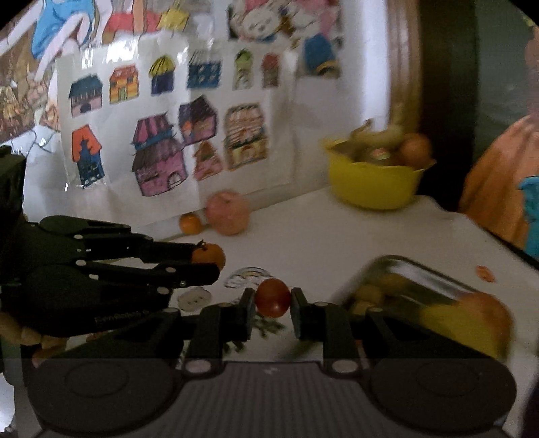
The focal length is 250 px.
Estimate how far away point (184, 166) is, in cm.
33.7
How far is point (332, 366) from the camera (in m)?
0.055
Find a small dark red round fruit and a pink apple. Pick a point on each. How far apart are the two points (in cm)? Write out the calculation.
Small dark red round fruit: at (272, 297), depth ≈ 13.9 cm
Pink apple: at (227, 209), depth ≈ 35.0 cm
Gap in the image plane ≈ 9.5 cm
Depth gap = 35.0 - 13.9 = 21.1 cm
Total distance = √(gap in the image plane² + depth gap²) = √(9.5² + 21.1²) = 23.1 cm
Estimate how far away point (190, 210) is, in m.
0.366
